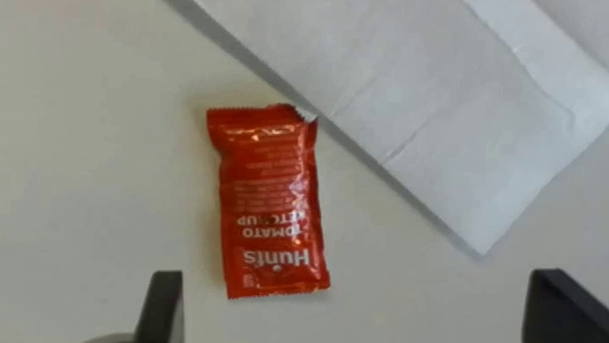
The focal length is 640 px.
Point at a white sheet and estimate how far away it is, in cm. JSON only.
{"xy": [418, 50], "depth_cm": 21.4}
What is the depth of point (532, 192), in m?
0.229
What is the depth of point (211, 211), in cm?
23.0
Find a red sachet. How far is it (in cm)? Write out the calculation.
Pixel: (273, 202)
Opposite edges: (260, 108), (275, 294)
Apparent size = √((275 − 260)² + (294 − 108)²) = 187 px
Physical size ≈ 6.7 cm
Depth = focal length × physical size / apparent size = 640 × 6.7 / 187 = 22.9 cm
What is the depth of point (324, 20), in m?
0.210
